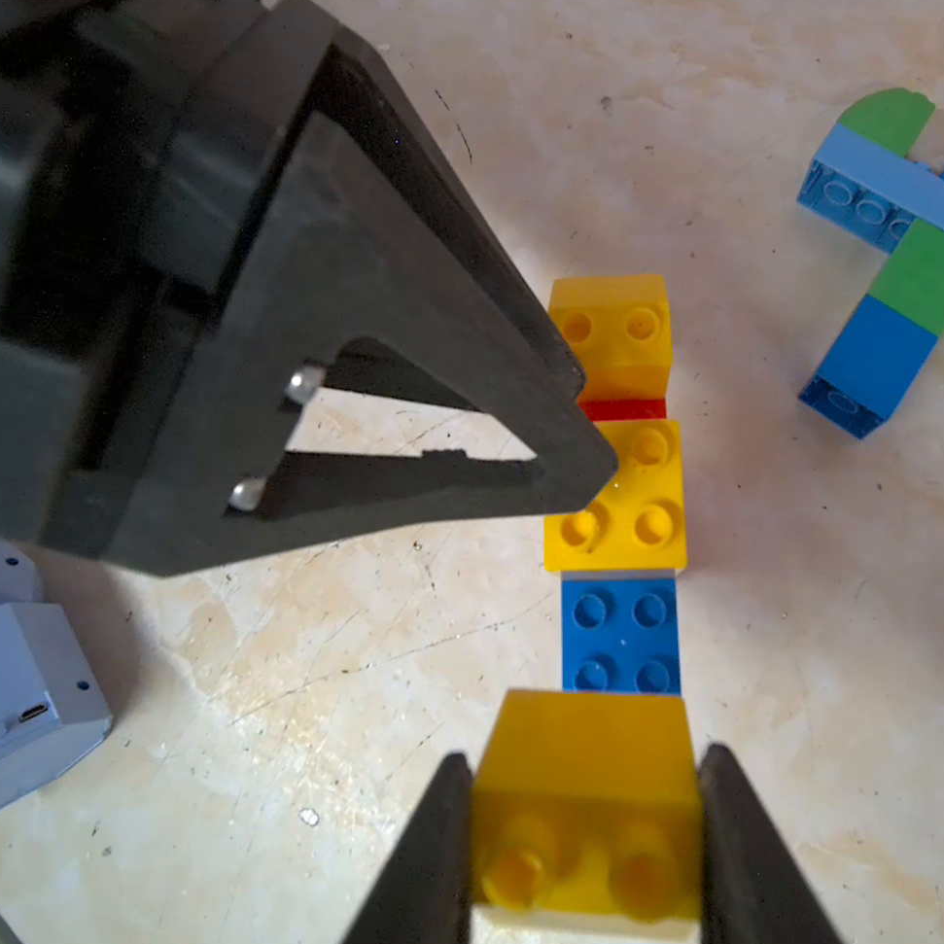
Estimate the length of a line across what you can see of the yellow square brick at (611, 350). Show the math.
Physical size ≈ 3.1 cm
Opposite edges: (608, 277), (613, 399)
Size in pixels = sqrt((613 - 608)^2 + (399 - 277)^2) = 122 px
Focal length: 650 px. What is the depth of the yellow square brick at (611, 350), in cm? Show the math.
Distance = focal length * physical size / size in pixels = 650 * 3.1 / 122 = 16.5 cm
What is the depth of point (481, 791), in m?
0.088
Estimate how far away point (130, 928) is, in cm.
25.8
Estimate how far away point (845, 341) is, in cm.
25.6
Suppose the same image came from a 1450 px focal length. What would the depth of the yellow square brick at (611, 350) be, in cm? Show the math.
Distance = focal length * physical size / size in pixels = 1450 * 3.1 / 122 = 36.8 cm
